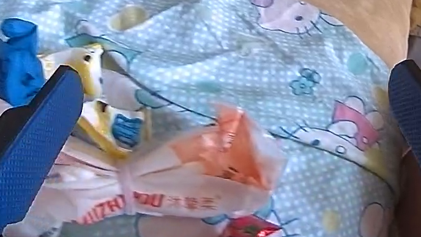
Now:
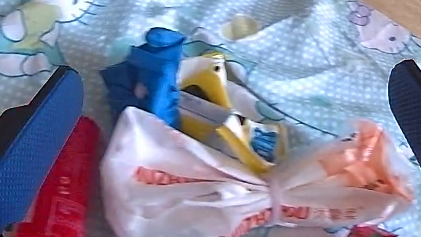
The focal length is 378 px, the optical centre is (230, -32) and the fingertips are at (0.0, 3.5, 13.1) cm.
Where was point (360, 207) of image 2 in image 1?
[218, 197]
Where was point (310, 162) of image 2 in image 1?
[161, 148]
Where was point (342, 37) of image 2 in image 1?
[239, 20]
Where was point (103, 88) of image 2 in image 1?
out of view
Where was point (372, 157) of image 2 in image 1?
[234, 143]
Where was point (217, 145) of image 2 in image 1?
[75, 131]
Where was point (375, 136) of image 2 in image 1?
[236, 120]
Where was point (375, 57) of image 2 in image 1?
[276, 38]
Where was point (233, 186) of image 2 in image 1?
[79, 170]
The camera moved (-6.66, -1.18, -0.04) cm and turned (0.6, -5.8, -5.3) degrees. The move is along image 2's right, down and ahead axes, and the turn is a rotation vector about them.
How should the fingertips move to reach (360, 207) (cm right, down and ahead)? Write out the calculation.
Match in image 1: (218, 197)
Lens distortion: too large to triangulate
Depth by eye ≈ 15.5 cm
Right of the camera ≈ 6.6 cm
Down from the camera ≈ 12.2 cm
Offset = (right, down, depth) - fingertips = (6.6, 12.2, 15.5) - (0.0, 3.5, 13.1) = (6.6, 8.7, 2.4) cm
If I closed now, would that point be between the fingertips? no
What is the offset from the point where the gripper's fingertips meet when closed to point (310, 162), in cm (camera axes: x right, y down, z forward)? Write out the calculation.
Match in image 1: (161, 148)
Lens distortion: too large to triangulate
Depth by eye ≈ 17.6 cm
Right of the camera ≈ 4.2 cm
Down from the camera ≈ 10.2 cm
Offset = (right, down, depth) - fingertips = (4.2, 10.2, 17.6) - (0.0, 3.5, 13.1) = (4.2, 6.7, 4.5) cm
If I closed now, would that point be between the fingertips? no
